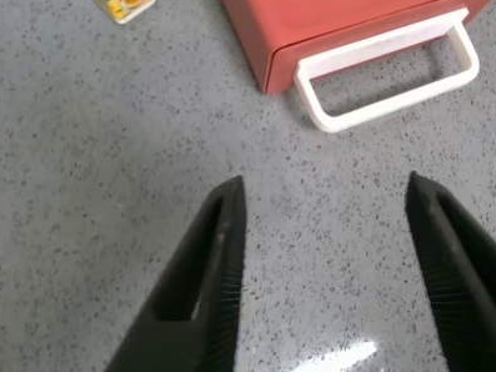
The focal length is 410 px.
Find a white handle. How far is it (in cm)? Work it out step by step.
Pixel: (316, 65)
Endpoints: (377, 35), (401, 107)
Apparent span = √((401 − 377)² + (107 − 35)²) = 76 px
True span ≈ 5.6 cm
Distance from the camera = focal length × true span ÷ apparent span = 410 × 5.6 ÷ 76 = 30.2 cm
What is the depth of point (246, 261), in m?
0.315
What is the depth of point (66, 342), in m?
0.285
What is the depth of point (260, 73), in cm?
30.9
